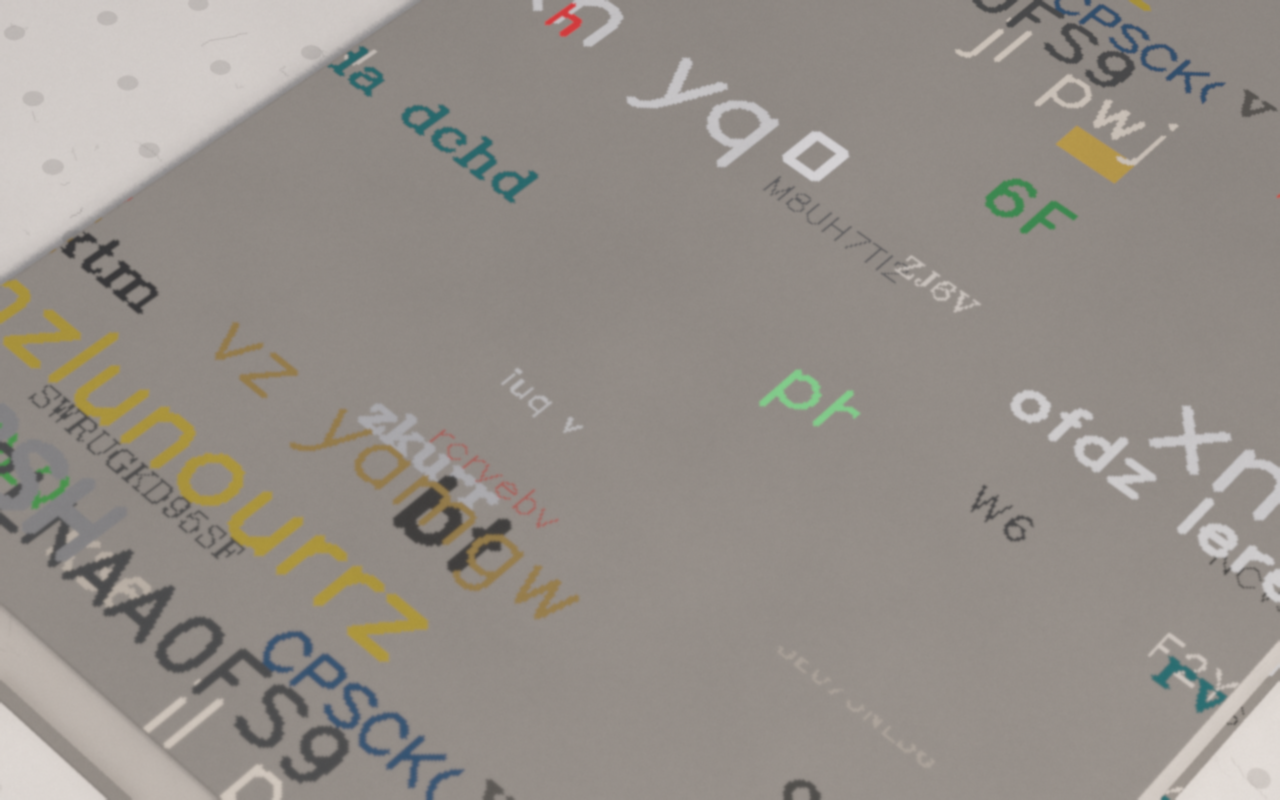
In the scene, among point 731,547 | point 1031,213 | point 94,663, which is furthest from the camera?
point 1031,213

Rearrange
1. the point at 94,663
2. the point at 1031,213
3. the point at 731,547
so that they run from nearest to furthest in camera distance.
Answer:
the point at 94,663
the point at 731,547
the point at 1031,213

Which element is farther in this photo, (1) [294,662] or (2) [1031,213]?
(2) [1031,213]

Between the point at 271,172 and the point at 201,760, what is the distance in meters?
0.097

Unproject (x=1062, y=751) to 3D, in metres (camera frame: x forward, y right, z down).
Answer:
(0.337, 0.053, 0.044)

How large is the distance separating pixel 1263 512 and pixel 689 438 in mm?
79

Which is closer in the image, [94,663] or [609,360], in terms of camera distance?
[94,663]

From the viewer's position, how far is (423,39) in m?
0.402

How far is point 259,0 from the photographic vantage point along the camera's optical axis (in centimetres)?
44.4

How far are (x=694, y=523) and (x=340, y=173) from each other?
3.03 inches

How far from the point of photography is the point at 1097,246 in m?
0.391

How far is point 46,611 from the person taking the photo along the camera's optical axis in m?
0.334

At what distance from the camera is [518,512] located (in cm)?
35.1

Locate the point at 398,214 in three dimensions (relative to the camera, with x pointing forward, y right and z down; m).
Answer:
(0.380, -0.034, -0.026)

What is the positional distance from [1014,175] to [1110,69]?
3.0 centimetres

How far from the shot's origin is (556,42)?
40.5cm

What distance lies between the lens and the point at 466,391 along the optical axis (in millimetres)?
362

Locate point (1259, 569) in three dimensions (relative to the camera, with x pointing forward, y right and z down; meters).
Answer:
(0.358, 0.083, 0.023)

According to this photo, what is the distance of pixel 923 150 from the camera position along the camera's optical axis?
1.310ft

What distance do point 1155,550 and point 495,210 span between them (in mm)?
105

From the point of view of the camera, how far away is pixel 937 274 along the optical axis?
15.13 inches

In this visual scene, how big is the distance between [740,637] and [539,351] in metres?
0.052
